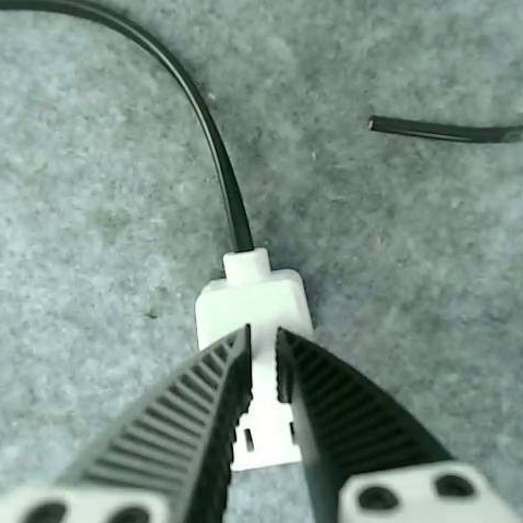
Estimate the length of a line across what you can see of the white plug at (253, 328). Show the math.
True size ≈ 5.6 cm
Edge pixels: (242, 253), (275, 464)
Size in the image = √((275 − 242)² + (464 − 253)²) = 214 px
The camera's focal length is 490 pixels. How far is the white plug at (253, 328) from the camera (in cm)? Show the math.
Distance = focal length × true size ÷ size in the image = 490 × 5.6 ÷ 214 = 12.8 cm
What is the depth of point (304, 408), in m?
0.095
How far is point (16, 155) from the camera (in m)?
0.119
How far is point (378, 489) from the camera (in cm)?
7.1
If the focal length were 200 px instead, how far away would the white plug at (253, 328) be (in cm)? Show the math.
Distance = focal length × true size ÷ size in the image = 200 × 5.6 ÷ 214 = 5.2 cm
